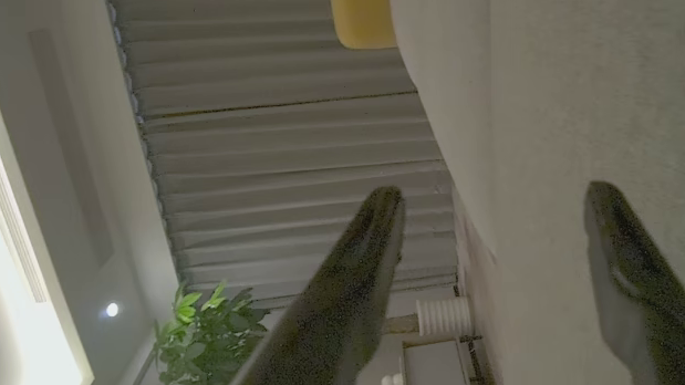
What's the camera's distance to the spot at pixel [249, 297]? about 364.8 centimeters
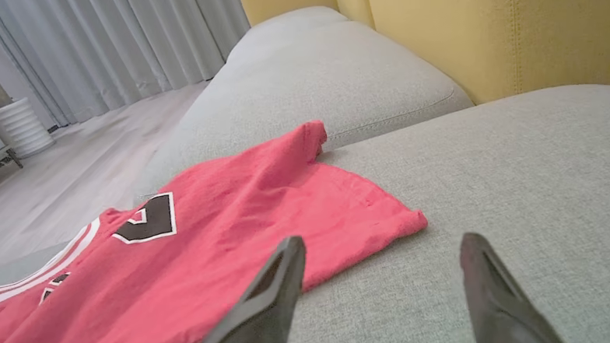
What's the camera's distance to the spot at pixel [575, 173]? about 22.8 centimeters
